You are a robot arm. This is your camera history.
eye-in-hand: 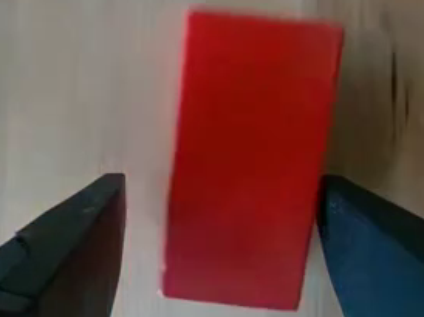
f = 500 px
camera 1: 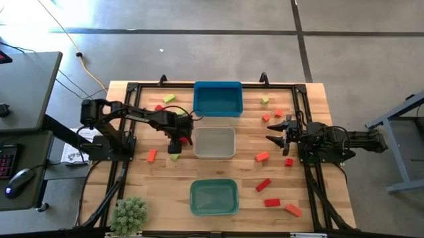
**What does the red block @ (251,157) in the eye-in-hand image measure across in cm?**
Around 2.8 cm.

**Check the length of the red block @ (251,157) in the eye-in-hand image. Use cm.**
Around 5.7 cm.

